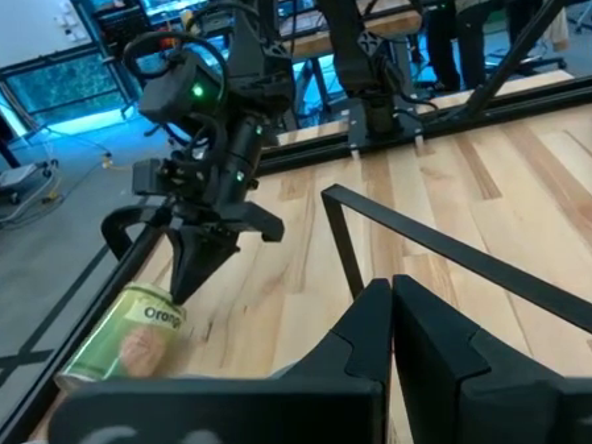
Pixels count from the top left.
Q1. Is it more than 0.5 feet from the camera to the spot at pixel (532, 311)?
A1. yep

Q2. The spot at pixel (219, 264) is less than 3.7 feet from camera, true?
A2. yep

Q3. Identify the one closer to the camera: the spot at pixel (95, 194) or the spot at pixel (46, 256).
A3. The spot at pixel (46, 256) is closest.

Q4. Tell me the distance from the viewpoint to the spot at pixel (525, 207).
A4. The depth is 1.5 feet.

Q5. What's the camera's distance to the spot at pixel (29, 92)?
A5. The spot at pixel (29, 92) sits about 16.3 feet away.

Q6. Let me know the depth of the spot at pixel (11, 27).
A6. It's 15.5 feet away.

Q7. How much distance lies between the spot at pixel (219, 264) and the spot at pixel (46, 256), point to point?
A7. Estimated: 9.4 feet.

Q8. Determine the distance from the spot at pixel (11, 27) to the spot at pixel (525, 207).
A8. My estimate is 18.5 feet.

